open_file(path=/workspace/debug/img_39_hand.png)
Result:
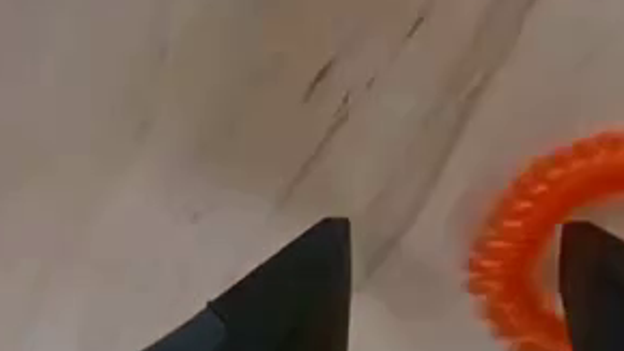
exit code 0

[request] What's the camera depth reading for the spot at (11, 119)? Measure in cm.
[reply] 11.0
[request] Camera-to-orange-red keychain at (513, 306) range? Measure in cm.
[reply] 11.8
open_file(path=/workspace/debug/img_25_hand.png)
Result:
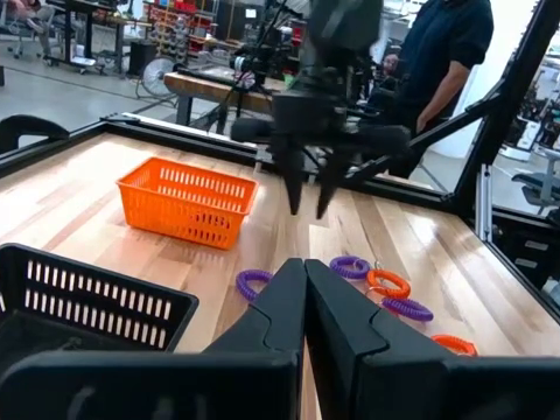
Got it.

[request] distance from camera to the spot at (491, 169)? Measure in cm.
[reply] 77.7
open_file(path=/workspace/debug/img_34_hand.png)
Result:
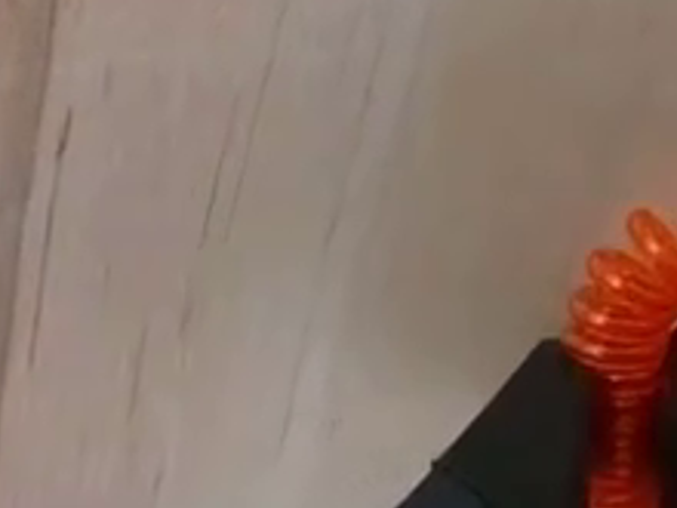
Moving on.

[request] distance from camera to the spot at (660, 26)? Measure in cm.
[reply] 9.1
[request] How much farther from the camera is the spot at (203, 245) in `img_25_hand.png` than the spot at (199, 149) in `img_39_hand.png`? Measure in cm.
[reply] 33.6
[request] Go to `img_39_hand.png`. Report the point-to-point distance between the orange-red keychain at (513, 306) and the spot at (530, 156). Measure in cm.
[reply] 2.7
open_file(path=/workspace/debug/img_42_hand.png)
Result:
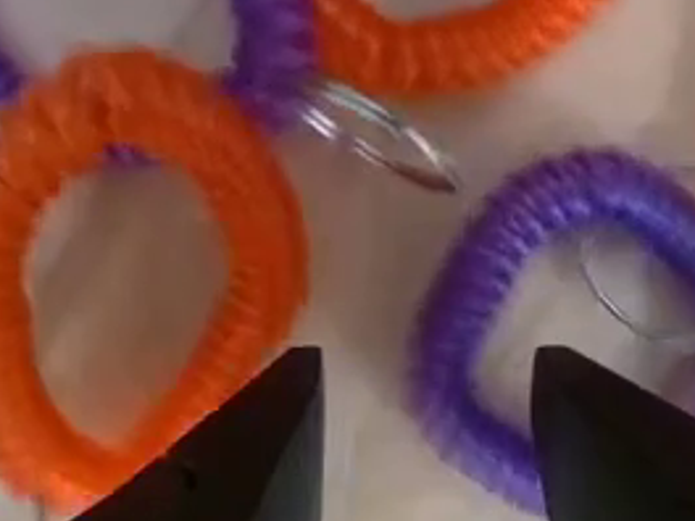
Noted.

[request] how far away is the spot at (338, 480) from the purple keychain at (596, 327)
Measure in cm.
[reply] 4.2
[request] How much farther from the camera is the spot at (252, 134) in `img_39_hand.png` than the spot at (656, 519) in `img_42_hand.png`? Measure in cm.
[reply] 3.9
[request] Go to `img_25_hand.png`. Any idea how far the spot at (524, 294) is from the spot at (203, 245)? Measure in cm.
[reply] 44.3
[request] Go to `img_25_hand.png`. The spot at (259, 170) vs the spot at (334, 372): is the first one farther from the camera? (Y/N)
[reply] Y
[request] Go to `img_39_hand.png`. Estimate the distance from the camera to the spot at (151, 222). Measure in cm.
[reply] 11.7
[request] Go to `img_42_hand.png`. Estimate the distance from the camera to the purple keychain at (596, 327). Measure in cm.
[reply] 11.9
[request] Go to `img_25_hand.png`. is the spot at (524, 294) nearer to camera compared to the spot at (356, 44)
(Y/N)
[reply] N
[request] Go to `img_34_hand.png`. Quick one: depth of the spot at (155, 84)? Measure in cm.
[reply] 10.2
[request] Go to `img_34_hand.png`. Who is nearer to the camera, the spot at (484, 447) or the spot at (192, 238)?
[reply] spot at (484, 447)
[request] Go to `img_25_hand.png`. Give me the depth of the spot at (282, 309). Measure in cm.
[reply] 7.3
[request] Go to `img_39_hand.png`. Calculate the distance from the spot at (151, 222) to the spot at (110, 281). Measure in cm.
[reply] 1.3
